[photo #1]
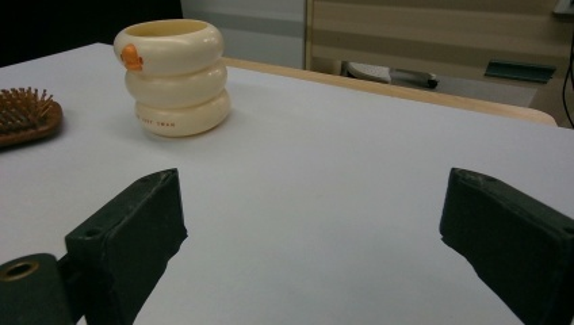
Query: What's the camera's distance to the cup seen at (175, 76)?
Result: ~270 mm.
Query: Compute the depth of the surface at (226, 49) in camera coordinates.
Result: ~1643 mm.
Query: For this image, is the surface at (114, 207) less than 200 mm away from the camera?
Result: Yes.
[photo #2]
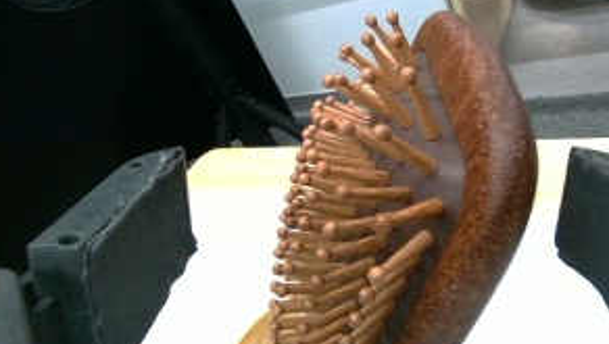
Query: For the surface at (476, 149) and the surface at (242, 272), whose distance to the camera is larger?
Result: The surface at (242, 272).
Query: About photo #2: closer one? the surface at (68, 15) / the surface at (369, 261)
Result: The surface at (369, 261).
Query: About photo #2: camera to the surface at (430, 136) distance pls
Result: ~75 mm.
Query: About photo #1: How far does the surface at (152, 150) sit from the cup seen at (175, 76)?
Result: ~76 mm.
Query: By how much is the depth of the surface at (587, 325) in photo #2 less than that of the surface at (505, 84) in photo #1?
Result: 968 mm.
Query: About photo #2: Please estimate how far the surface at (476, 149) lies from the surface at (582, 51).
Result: ~1557 mm.
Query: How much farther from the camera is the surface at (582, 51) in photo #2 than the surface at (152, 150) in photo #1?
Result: 1048 mm.
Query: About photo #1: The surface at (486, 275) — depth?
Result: ~79 mm.
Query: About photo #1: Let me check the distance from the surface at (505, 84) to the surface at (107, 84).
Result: ~1412 mm.
